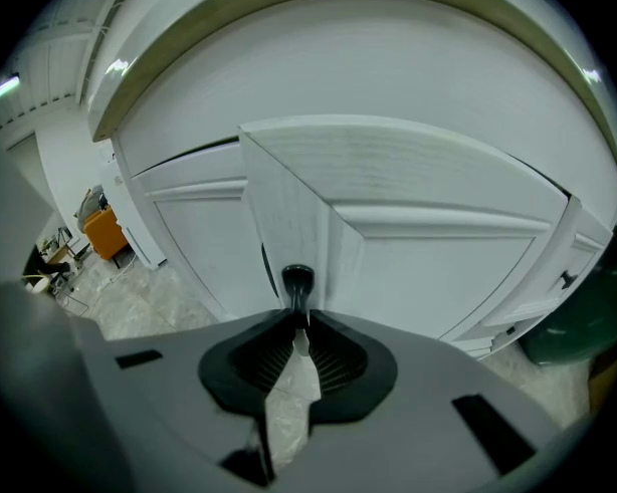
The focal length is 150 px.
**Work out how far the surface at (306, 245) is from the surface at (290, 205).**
Straight line: 2.7 cm.

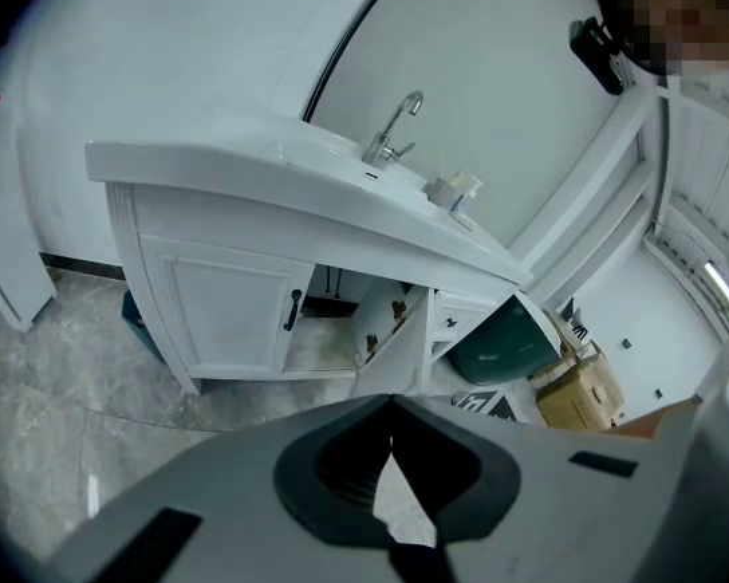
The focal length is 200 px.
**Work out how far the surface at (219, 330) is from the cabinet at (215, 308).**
Straight line: 7.3 cm.

